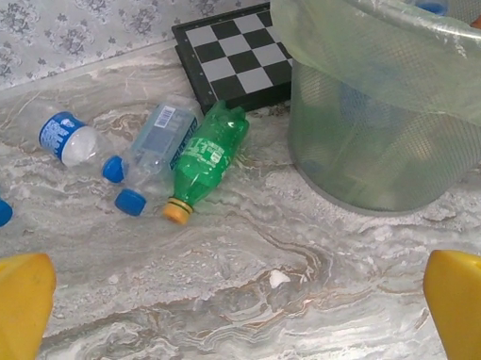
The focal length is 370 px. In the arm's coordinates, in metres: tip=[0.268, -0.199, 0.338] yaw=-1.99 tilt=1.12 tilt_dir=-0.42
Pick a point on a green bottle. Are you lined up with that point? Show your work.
Green bottle: at (207, 155)
Going straight down, the gripper lands: below the picture
Offset right in the picture ≈ -0.035 m
Offset up in the picture ≈ 0.218 m
Picture right, in the arm's axes = (cos(yaw), sin(yaw)) = (cos(-1.99), sin(-1.99)) = (-0.407, -0.913)
Picture up, in the arm's axes = (-sin(yaw), cos(yaw)) = (0.913, -0.407)
Move = offset right × picture right + offset up × picture up = -0.035 × (-0.407, -0.913) + 0.218 × (0.913, -0.407) = (0.213, -0.057) m
Target = tip + move = (0.268, -0.199) + (0.213, -0.057) = (0.481, -0.256) m
Length of the move = √(0.213² + (-0.057)²) = 0.220 m
Lined up (within 0.02 m)? 0.220 ≥ 0.02, so no
